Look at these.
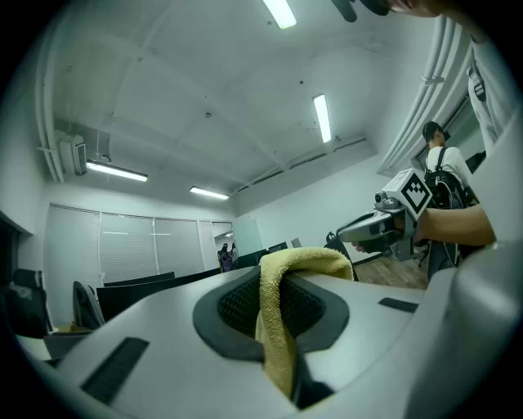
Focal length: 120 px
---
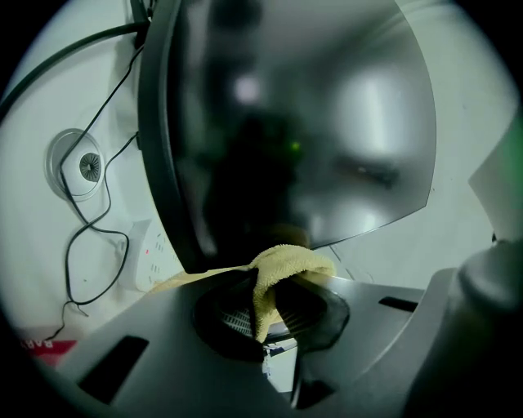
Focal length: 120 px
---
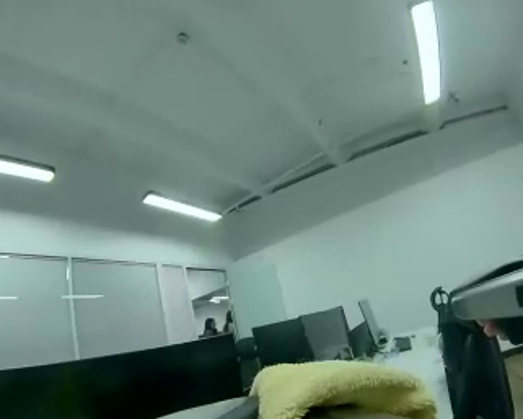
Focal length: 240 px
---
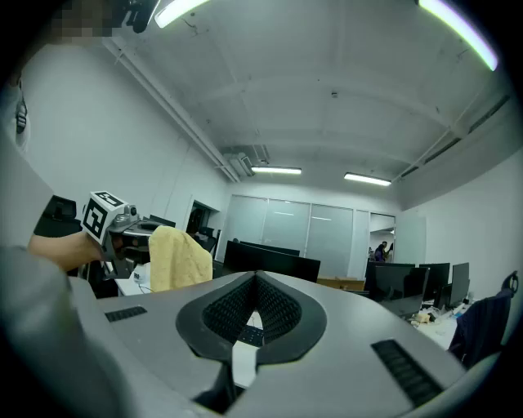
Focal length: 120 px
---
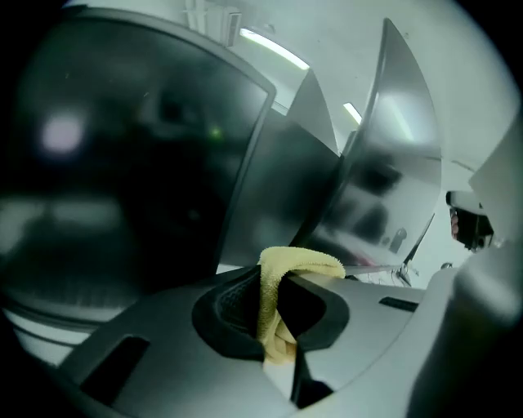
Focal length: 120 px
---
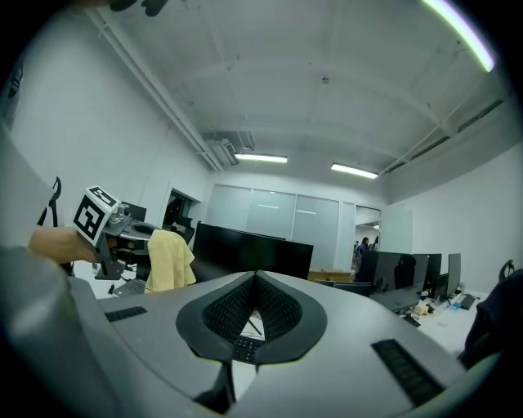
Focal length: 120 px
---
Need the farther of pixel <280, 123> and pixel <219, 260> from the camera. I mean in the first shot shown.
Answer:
Between pixel <219, 260> and pixel <280, 123>, the one that lies farther from the camera is pixel <219, 260>.
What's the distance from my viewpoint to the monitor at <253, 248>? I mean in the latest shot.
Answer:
The z-distance from the camera to the monitor at <253, 248> is 0.57 m.
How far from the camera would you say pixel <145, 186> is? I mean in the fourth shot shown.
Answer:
From where the picture was taken, pixel <145, 186> is about 1.58 m away.
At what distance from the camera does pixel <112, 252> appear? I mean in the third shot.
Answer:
Pixel <112, 252> has a depth from the camera of 2.84 m.
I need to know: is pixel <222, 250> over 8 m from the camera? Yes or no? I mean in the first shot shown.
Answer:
No.
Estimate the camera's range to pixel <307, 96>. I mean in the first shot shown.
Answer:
Pixel <307, 96> is at a depth of 1.75 m.
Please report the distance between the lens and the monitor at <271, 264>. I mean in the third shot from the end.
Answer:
The monitor at <271, 264> has a depth from the camera of 0.72 m.
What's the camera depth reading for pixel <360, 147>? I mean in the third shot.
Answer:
Measured from the camera, pixel <360, 147> is 3.81 m away.
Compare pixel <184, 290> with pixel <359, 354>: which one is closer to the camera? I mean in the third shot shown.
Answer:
Weighing pixel <184, 290> against pixel <359, 354> for camera distance, the nearer is pixel <359, 354>.
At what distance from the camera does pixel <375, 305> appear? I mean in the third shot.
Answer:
The range from the camera to pixel <375, 305> is 3.10 m.
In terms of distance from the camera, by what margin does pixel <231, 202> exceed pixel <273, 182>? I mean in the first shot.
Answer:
The camera's distance to pixel <231, 202> is greater than its distance to pixel <273, 182> by 0.69 m.
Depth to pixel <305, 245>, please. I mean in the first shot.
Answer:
From the lens, pixel <305, 245> is about 3.44 m away.
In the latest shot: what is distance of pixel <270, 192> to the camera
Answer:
The picture puts pixel <270, 192> at a depth of 3.24 m.
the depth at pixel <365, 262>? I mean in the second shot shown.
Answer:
The distance from the camera to pixel <365, 262> is 2.47 m.
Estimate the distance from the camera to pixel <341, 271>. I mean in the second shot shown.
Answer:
Pixel <341, 271> has a depth from the camera of 3.05 m.
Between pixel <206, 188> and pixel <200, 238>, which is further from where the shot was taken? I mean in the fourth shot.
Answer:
Of pixel <200, 238> and pixel <206, 188>, the one with the larger depth is pixel <206, 188>.
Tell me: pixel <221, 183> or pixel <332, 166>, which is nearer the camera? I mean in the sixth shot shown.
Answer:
Comparing pixel <221, 183> and pixel <332, 166>, the smaller distance from the camera belongs to pixel <332, 166>.
